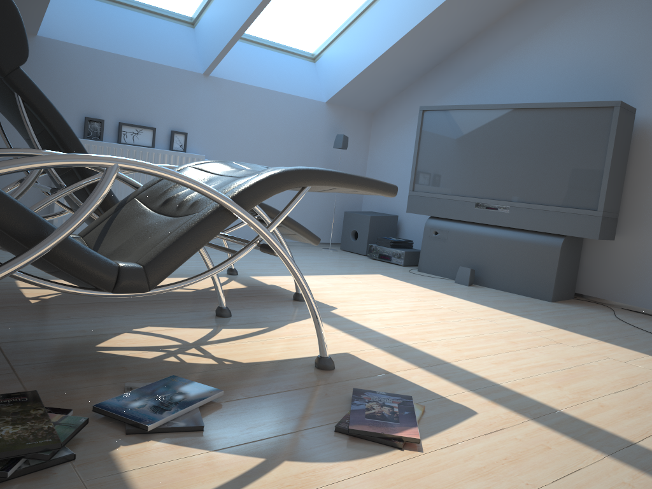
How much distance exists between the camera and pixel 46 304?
2.50 metres

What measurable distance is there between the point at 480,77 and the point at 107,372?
4.45 m

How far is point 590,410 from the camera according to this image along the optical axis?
1.92m

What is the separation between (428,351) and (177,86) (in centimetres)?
345

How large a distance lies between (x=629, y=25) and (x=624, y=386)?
310 cm

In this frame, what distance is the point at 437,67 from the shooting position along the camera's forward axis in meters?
5.57

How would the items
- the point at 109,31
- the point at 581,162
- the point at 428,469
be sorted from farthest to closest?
the point at 109,31 → the point at 581,162 → the point at 428,469

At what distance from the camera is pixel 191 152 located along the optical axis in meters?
5.00

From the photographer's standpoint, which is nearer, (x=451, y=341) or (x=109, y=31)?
(x=451, y=341)

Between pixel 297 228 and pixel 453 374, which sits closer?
pixel 453 374

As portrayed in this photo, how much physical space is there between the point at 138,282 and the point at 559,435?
1.31 metres

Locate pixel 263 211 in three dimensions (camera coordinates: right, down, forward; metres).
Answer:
(-0.33, -0.17, 2.93)

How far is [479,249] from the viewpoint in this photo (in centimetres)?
453

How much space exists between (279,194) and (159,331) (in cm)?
349

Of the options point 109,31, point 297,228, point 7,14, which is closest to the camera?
point 7,14

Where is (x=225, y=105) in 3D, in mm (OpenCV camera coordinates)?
(-912, -1265, 5135)

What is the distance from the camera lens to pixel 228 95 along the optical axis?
5137 millimetres

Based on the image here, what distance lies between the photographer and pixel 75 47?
14.1ft

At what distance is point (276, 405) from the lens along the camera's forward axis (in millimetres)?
1664

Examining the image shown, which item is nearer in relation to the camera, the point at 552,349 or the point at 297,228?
the point at 552,349

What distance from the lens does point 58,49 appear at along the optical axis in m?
4.22

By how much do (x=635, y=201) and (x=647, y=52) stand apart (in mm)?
1074

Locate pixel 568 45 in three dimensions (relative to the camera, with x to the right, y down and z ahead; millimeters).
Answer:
(1949, -1597, 4531)
